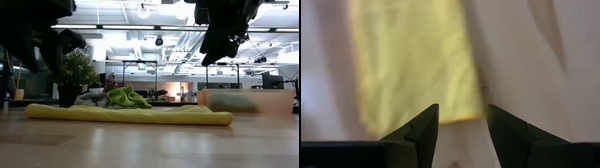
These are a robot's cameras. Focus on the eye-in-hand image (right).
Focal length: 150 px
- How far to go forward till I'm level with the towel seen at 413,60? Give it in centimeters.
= 9.1
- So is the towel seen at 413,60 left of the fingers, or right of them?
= left
